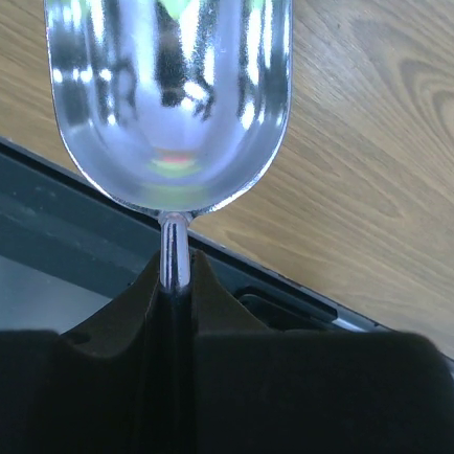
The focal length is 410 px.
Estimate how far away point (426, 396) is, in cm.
3.1
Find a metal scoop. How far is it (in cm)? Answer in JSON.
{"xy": [169, 41], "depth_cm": 9.4}
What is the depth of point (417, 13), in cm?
19.0
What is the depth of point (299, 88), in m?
0.225
